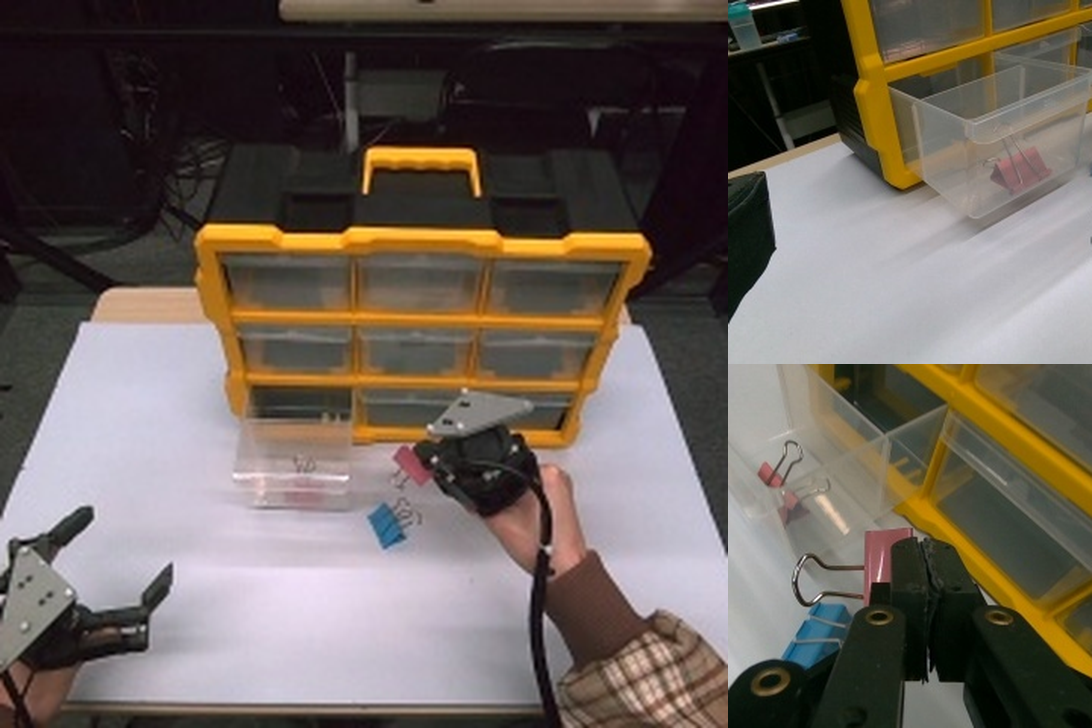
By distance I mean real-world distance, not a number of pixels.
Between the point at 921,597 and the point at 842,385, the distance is 25.9 centimetres.
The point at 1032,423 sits 16.1 centimetres from the camera.
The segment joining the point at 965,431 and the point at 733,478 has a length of 12.1 centimetres.
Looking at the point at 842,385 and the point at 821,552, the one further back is the point at 842,385.
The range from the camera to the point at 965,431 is 18.3 centimetres.
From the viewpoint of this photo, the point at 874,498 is 21.2 centimetres away.
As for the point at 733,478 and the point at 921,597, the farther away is the point at 733,478.
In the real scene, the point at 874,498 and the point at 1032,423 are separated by 10.0 centimetres, point to point.
